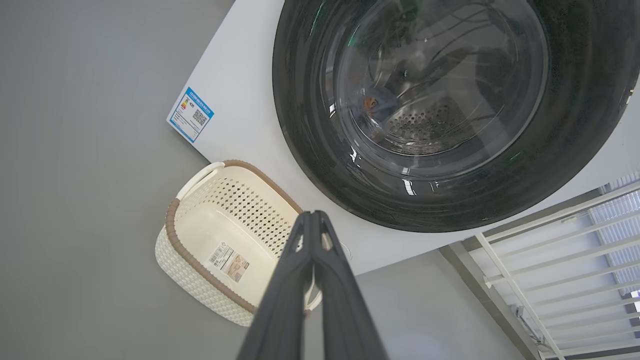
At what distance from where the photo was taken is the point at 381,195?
1.393ft

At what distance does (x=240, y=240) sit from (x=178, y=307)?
167 mm

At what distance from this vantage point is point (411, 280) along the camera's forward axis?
1000 mm

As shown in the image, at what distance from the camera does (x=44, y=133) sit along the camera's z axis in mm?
364

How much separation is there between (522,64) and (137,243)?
0.625 m

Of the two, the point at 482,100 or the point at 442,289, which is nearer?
the point at 482,100

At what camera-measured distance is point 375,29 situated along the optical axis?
0.340 m

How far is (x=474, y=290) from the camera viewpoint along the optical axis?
146.3cm

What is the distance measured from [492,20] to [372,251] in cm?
46.3

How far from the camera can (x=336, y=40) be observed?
348 mm

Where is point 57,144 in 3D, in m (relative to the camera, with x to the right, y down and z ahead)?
(-0.411, -0.049, 0.371)

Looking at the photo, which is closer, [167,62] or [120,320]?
[120,320]

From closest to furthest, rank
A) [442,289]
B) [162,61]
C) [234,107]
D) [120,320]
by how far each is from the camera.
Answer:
1. [120,320]
2. [234,107]
3. [162,61]
4. [442,289]

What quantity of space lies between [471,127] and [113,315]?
592 mm

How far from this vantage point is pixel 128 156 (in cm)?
44.4

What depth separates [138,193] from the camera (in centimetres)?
42.9

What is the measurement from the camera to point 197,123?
1.612 feet

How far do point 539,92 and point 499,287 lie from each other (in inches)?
65.24

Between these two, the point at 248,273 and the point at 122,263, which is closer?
the point at 122,263

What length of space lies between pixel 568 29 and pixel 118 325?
68.1 cm

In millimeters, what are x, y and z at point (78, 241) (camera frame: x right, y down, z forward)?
(-341, 96, 337)

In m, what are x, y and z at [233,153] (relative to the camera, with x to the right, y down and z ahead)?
(-0.173, -0.045, 0.508)

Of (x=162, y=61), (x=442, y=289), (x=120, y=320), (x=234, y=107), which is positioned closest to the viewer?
(x=120, y=320)
